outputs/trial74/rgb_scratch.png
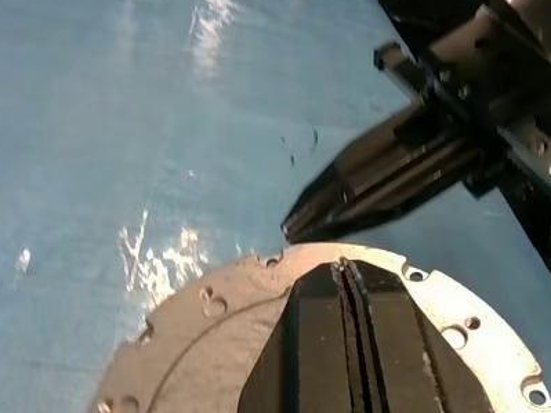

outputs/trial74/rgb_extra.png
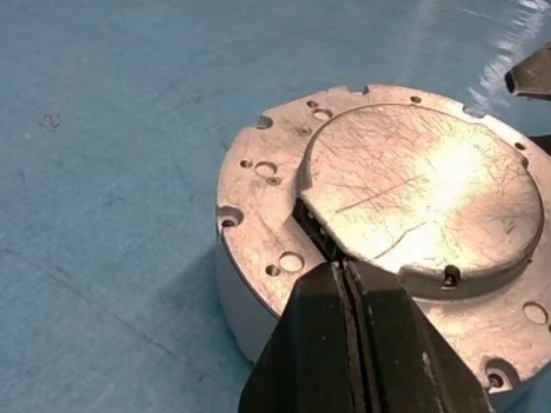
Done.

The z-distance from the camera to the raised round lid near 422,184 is 12.4 cm.
